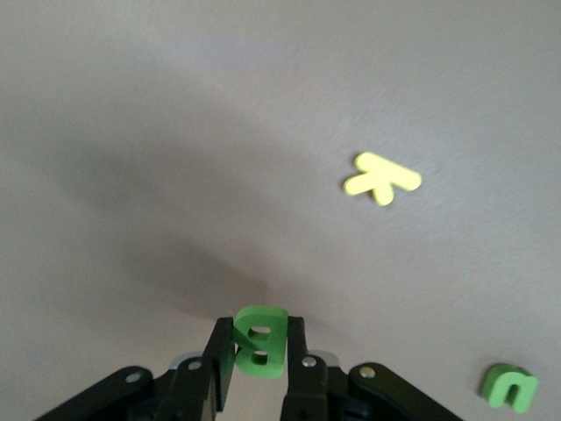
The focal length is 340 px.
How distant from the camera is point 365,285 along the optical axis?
18.6 centimetres

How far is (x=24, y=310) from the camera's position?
0.618ft

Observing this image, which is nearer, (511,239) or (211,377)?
(211,377)

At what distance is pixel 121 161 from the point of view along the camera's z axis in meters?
0.175

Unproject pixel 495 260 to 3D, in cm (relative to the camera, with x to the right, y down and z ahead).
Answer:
(11.7, 2.7, 18.4)

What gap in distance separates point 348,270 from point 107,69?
6.35 inches

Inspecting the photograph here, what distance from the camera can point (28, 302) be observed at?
0.615ft

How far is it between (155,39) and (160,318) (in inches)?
5.77

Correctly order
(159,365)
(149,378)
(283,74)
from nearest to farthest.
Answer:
(149,378) < (283,74) < (159,365)

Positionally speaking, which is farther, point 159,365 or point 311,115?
point 159,365

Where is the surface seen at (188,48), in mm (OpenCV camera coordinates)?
(-46, -80, 166)

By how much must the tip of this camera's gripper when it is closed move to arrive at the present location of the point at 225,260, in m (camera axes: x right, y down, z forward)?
(-0.020, -0.034, 0.020)

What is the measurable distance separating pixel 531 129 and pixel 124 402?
214 millimetres

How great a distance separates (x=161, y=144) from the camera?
17.3 cm

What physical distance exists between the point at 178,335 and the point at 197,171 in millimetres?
93

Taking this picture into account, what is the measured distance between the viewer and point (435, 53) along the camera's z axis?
0.545 feet

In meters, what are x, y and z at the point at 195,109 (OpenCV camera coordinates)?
(-0.044, -0.052, 0.170)

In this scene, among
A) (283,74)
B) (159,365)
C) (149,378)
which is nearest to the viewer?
(149,378)

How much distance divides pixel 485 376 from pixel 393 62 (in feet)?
0.604

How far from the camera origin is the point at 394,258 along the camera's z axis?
0.603ft

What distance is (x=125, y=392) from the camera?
10.1 cm

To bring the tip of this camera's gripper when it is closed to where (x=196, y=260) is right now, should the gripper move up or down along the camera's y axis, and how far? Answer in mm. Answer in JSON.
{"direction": "up", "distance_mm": 34}

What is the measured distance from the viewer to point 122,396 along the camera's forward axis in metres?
0.099

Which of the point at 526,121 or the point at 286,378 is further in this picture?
the point at 286,378

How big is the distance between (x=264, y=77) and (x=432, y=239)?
0.122m

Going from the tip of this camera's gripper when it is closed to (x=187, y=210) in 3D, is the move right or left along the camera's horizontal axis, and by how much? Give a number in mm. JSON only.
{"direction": "left", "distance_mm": 39}

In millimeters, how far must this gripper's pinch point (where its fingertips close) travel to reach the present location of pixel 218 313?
35
